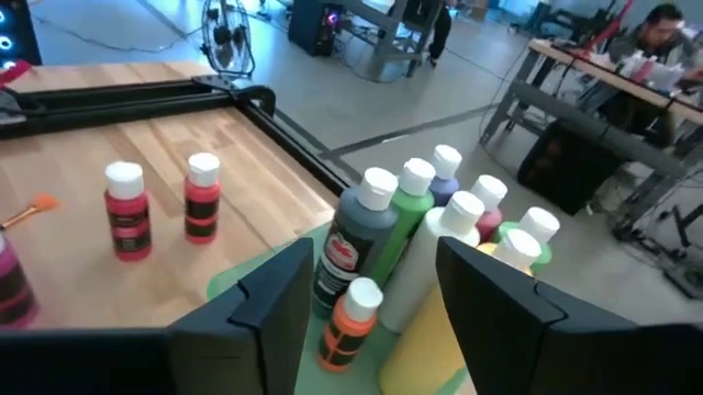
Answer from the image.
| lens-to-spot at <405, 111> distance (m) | 2.94 |
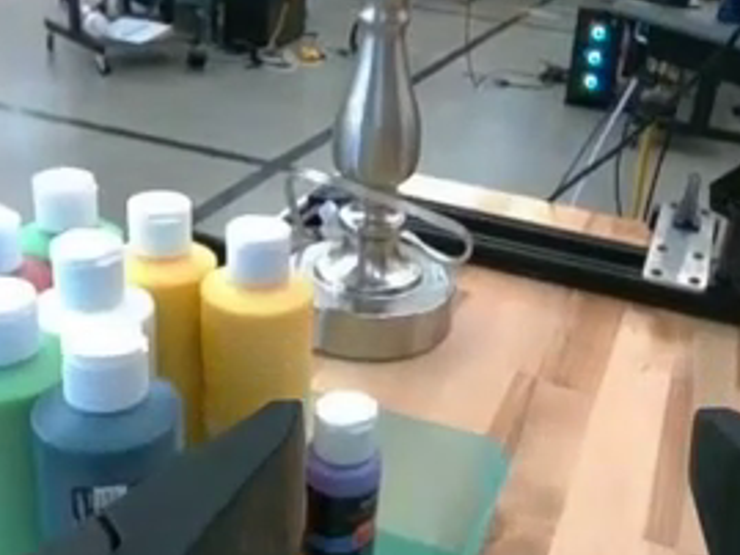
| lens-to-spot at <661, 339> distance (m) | 0.65 |
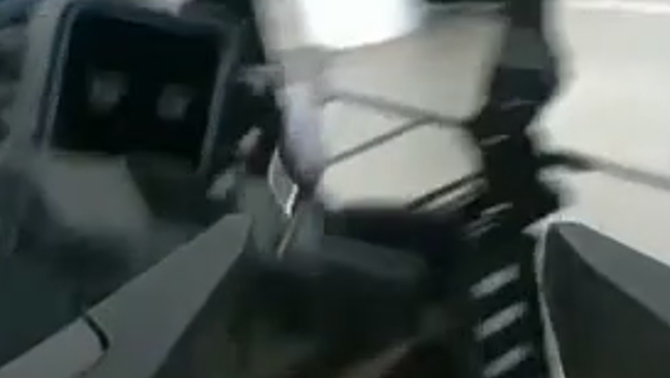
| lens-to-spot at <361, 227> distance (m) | 0.21 |
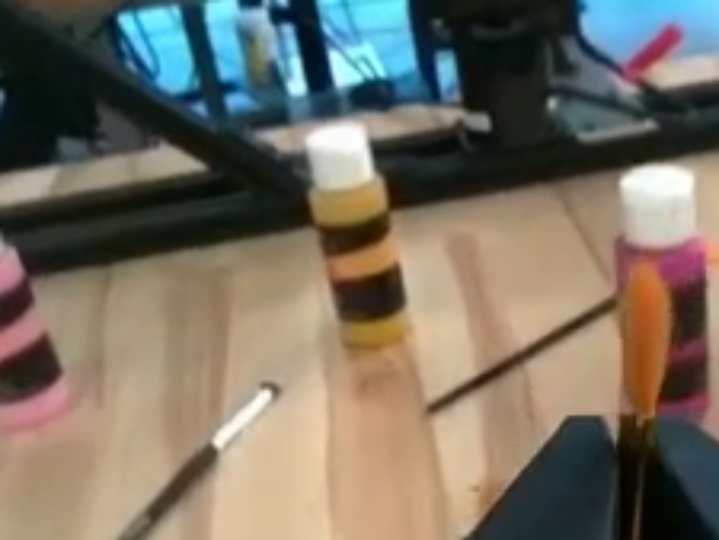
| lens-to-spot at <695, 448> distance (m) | 0.09 |
